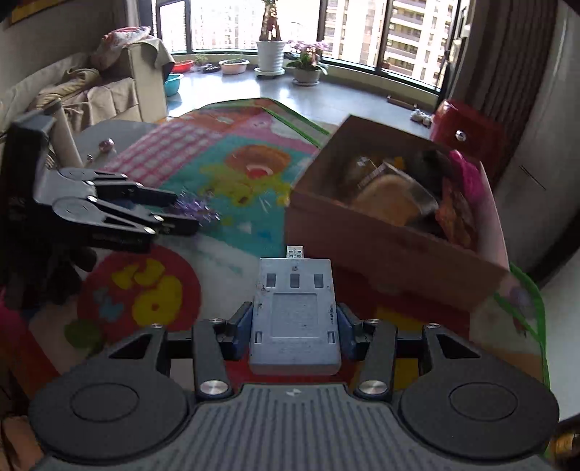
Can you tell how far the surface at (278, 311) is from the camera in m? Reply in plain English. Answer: Its depth is about 0.123 meters.
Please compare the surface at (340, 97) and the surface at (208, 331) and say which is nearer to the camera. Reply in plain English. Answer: Looks like the surface at (208, 331).
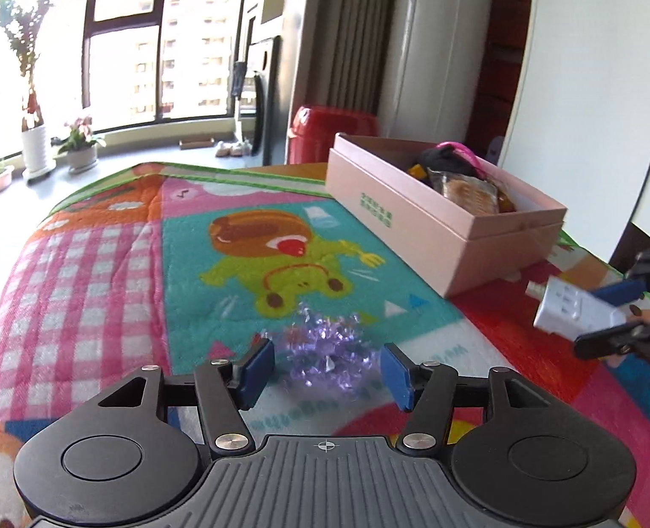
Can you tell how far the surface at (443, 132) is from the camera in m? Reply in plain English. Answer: Its depth is about 0.978 meters.
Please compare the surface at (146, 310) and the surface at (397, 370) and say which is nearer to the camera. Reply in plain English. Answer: Looks like the surface at (397, 370).
